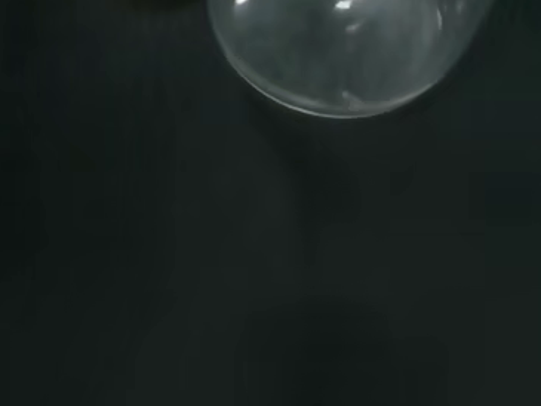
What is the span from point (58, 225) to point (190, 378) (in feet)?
0.121

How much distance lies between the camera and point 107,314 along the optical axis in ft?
0.500

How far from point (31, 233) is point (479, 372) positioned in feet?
0.264

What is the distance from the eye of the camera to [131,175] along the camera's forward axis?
0.165 m

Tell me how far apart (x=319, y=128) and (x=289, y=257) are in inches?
1.09

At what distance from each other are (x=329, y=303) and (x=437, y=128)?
0.139ft

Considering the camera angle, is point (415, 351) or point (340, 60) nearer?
point (415, 351)

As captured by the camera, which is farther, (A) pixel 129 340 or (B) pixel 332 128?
(B) pixel 332 128

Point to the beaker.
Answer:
(350, 20)

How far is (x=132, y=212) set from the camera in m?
0.162

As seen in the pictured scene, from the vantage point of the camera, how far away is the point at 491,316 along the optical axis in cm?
15.8

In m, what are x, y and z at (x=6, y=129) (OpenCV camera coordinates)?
(-0.049, -0.014, 0.167)

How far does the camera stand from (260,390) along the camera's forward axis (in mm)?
148

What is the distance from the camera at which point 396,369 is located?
0.152m

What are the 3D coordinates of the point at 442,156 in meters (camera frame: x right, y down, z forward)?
(0.032, -0.009, 0.173)

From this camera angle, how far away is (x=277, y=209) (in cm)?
16.5

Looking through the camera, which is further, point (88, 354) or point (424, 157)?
point (424, 157)

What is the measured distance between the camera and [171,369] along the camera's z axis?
0.488 ft
